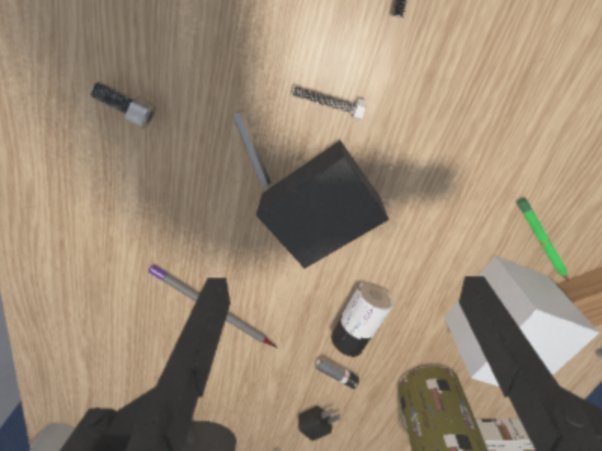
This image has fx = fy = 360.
For the pen near [192, 296] and the box near [322, 205], whose distance to the camera is larger?

pen

Out of the battery near [361, 319] and the bolt near [332, 103], which is closer in?

bolt

Now find how far the pen near [192, 296] is from the box near [322, 205]. In inches, please. A rough figure will do.

6

For this photo, is the point at [406, 18] or the point at [41, 426] closer to the camera?

point at [406, 18]

Can you tell how far the point at [323, 356] is from the camera? In inches, please. A rough figure will do.

14

